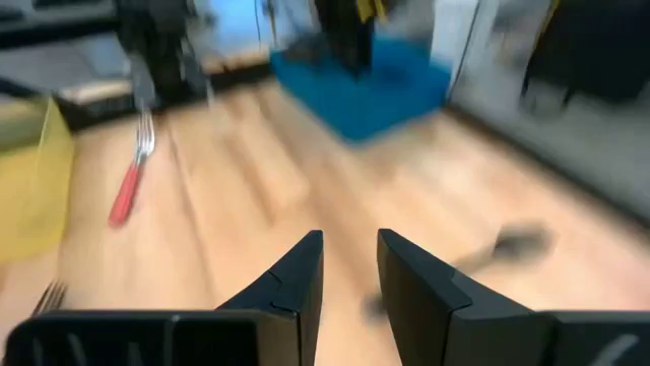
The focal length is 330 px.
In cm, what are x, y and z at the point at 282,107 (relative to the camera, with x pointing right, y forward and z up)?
(-6.6, 54.3, 12.8)

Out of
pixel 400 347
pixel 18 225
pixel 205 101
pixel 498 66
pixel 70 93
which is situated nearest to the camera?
pixel 400 347

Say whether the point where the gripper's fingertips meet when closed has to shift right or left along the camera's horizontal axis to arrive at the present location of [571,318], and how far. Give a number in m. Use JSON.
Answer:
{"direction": "right", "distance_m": 0.017}

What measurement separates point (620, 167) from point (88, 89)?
2145mm

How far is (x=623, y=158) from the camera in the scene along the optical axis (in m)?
1.650

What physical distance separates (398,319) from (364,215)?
27.6 centimetres

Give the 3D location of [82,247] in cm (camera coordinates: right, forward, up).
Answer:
(-25.7, 35.0, -6.7)

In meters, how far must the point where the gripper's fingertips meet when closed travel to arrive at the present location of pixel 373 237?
0.235

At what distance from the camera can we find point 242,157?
0.450 m

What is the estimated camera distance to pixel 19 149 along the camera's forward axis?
0.487 meters

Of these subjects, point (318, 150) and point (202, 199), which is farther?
point (318, 150)

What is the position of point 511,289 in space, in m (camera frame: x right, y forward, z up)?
(0.166, 0.287, -0.091)

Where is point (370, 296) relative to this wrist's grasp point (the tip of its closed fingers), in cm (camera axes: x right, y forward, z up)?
(3.1, 18.1, -8.0)

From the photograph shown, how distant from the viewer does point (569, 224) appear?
336 millimetres

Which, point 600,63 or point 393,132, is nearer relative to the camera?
point 393,132

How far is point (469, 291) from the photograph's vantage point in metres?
0.066

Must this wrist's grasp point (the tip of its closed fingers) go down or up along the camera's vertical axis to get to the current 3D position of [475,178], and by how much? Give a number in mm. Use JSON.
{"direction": "up", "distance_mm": 26}

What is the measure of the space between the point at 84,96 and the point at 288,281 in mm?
713

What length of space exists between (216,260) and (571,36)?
238.2 centimetres

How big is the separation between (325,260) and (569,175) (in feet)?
0.956

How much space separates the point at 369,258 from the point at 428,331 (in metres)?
0.255

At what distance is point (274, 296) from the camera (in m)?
0.063

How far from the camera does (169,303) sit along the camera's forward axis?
11.66 inches

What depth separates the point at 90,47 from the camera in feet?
2.820

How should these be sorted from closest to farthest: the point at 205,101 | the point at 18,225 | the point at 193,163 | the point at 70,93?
the point at 18,225
the point at 193,163
the point at 205,101
the point at 70,93

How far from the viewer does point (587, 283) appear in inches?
11.31

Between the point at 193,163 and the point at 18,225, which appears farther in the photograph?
the point at 193,163
